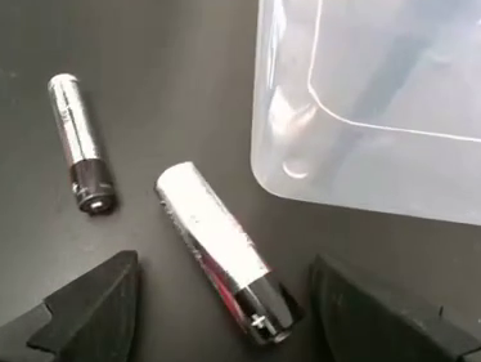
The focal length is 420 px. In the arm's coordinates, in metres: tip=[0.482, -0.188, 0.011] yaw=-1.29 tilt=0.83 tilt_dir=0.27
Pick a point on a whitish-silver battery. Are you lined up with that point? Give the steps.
Whitish-silver battery: pixel (224, 251)
Where the gripper would land if lowered straight down: (227, 273)
Error right in the image ≈ -0.002 m
Error up in the image ≈ 0.002 m
Image right, in the arm's axes = (cos(yaw), sin(yaw)) = (cos(-1.29), sin(-1.29)) = (0.277, -0.961)
Image up, in the arm's axes = (-sin(yaw), cos(yaw)) = (0.961, 0.277)
Move = error right * image right + error up * image up = -0.002 * (0.277, -0.961) + 0.002 * (0.961, 0.277) = (0.001, 0.002) m
New position = tip + move = (0.482, -0.188) + (0.001, 0.002) = (0.483, -0.186) m
Length of the move = sqrt(0.001^2 + 0.002^2) = 0.002 m
Lined up (within 0.02 m)? 0.002 < 0.02, so yes
